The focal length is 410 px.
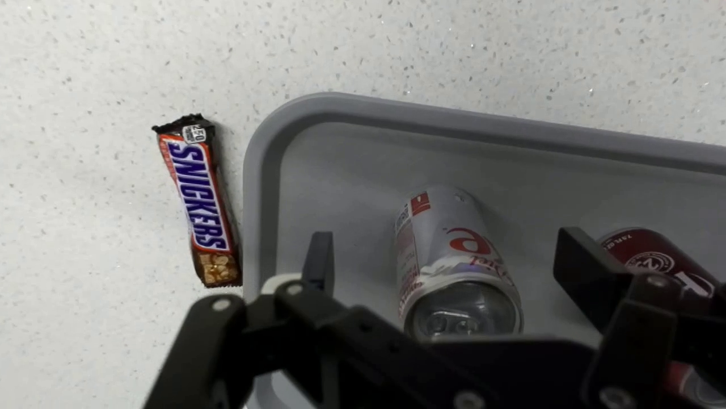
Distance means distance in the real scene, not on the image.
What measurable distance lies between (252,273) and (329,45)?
0.528 ft

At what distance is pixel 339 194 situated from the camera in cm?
27.8

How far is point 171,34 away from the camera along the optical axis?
0.24m

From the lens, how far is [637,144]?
0.24m

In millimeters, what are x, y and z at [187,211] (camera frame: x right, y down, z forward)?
(-113, 7, 260)

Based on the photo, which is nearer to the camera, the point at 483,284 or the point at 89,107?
the point at 483,284

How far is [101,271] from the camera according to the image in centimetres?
31.6

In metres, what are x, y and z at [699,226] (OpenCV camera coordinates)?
(0.221, 0.018, 0.276)

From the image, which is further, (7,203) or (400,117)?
(7,203)

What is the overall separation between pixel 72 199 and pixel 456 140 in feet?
0.88

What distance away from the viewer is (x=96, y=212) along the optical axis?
29.4cm

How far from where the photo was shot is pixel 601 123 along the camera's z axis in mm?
253

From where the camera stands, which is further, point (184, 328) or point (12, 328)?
point (12, 328)

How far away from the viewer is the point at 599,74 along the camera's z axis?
0.24 m

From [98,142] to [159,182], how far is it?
1.74 inches

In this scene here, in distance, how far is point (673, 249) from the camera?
253mm

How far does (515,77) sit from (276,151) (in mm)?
151

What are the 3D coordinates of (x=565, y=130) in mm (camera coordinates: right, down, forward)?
(114, -40, 237)

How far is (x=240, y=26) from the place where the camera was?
0.783 ft

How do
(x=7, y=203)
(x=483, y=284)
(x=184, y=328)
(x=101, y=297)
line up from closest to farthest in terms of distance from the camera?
(x=184, y=328) → (x=483, y=284) → (x=7, y=203) → (x=101, y=297)

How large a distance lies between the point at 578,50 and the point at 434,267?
0.15m

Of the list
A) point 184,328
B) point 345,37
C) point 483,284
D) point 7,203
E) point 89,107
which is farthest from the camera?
point 7,203

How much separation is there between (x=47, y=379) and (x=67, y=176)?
20.9 centimetres
